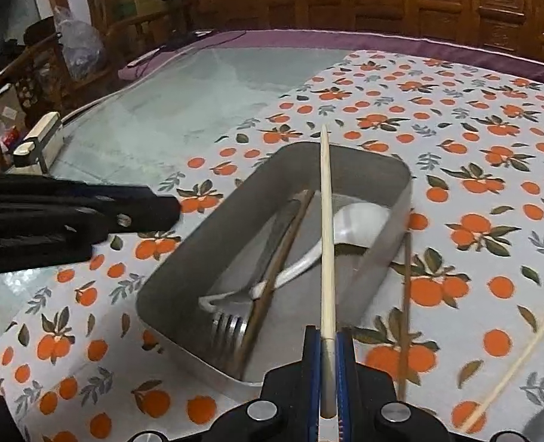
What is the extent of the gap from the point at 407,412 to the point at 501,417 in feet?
0.508

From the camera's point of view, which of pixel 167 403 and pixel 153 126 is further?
pixel 153 126

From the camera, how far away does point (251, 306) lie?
25.2 centimetres

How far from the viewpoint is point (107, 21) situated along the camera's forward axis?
160.3 cm

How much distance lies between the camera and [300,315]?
0.251 meters

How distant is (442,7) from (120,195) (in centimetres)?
132.0

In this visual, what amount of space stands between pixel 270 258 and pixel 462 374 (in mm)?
171

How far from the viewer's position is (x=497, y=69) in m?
0.832

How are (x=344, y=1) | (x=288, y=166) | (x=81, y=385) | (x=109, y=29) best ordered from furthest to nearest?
(x=109, y=29) > (x=344, y=1) > (x=288, y=166) > (x=81, y=385)

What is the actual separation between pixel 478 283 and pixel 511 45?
1.136m

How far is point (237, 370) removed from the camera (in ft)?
0.745

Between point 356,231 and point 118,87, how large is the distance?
1.782 meters

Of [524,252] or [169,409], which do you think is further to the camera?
[524,252]

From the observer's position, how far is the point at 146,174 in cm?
46.9

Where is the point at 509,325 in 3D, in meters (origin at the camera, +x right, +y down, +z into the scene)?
(0.160, 0.070, 0.206)

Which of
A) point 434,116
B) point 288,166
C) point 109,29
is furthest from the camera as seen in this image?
point 109,29

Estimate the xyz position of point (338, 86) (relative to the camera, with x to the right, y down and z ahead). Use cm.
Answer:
(10.0, -21.5, 55.3)

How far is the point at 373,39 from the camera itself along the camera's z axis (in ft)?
3.749

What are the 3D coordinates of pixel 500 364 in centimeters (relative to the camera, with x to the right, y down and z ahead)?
(14.4, 9.1, 18.8)

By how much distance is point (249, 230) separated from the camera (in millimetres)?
317

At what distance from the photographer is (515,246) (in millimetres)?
254

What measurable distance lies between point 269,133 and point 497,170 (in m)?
0.277
